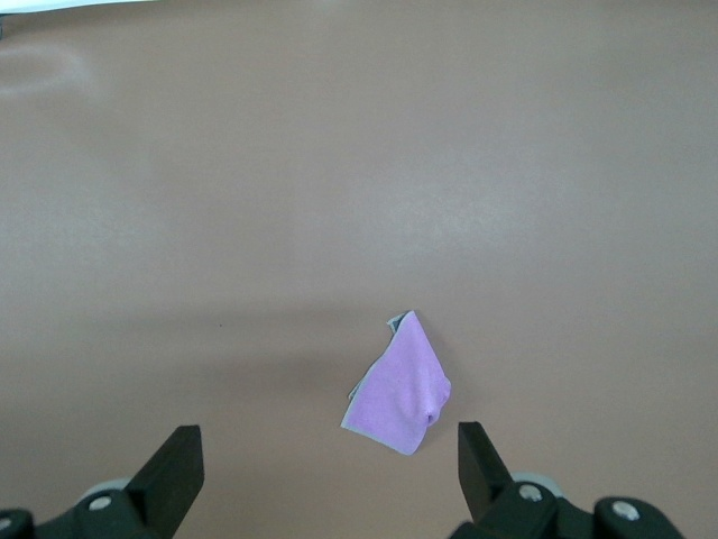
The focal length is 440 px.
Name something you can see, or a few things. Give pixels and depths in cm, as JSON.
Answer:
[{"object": "towel", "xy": [401, 392], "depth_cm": 60.3}]

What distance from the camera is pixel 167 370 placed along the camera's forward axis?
2.036 feet

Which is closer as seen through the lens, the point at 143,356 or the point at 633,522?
the point at 633,522

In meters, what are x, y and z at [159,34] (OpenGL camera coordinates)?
(-0.281, 0.330, -0.598)

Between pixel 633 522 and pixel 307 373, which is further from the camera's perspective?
pixel 307 373

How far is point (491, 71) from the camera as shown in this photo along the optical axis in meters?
0.58

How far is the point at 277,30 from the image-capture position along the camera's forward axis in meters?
0.59

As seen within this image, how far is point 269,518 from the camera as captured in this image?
24.66 inches

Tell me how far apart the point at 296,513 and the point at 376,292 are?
34.2cm

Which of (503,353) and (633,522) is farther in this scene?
(503,353)

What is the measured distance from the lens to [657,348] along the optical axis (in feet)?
1.94

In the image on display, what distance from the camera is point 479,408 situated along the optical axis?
0.61 meters

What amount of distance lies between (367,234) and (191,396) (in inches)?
13.53

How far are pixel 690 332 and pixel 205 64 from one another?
2.500 feet

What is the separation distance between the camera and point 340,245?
60.2cm

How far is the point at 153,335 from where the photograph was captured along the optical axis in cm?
61.9

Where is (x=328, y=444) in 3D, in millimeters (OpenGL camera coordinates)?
(-48, -246, -618)

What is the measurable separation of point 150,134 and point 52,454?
48.5 cm
